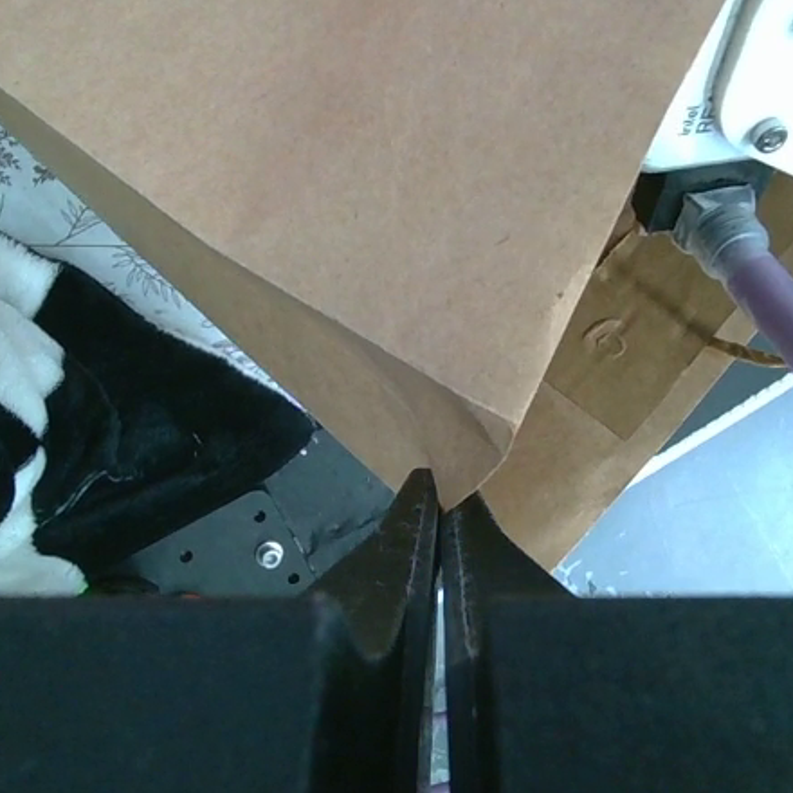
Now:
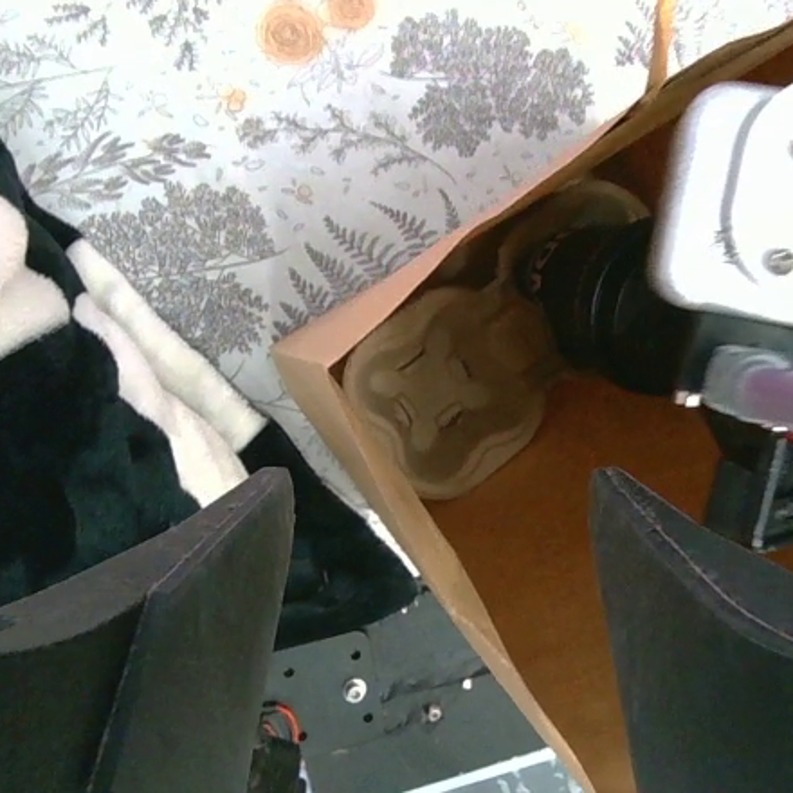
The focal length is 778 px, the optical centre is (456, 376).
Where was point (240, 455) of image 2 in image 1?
[36, 318]
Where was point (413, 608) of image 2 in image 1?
[313, 446]
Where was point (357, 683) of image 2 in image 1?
[271, 546]
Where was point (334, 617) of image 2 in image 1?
[217, 483]
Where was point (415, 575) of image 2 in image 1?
[305, 410]
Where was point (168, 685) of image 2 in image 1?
on the gripper
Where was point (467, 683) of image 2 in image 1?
hidden
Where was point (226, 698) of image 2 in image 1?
on the gripper
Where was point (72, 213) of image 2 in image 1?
out of view
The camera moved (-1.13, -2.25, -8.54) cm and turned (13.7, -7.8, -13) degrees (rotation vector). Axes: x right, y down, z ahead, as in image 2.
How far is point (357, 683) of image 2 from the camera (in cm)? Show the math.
Same point in image 1: (271, 546)
Lens distortion: small
With the camera's turn undone = (271, 546) rotated by (-13.7, 7.8, 13) degrees = (313, 708)
Shift in x = 313 − 357 = -44 px
Pixels from centre = 313 − 456 = -143 px
Depth = (focal length × move right − pixels from centre × move ahead) / shift = (778 × (-1.13) − (-143) × (-8.54)) / (-44) = (-879.14 − 1221.22) / (-44) = -2100.36 / (-44) = 47.7 cm
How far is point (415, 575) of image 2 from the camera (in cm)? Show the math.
Same point in image 1: (305, 410)
Lens distortion: small
With the camera's turn undone = (305, 410) rotated by (-13.7, 7.8, 13) degrees = (384, 574)
Shift in x = 384 − 415 = -31 px
Pixels from centre = 384 − 456 = -72 px
Depth = (focal length × move right − pixels from centre × move ahead) / shift = (778 × (-1.13) − (-72) × (-8.54)) / (-31) = (-879.14 − 614.88) / (-31) = -1494.02 / (-31) = 48.2 cm
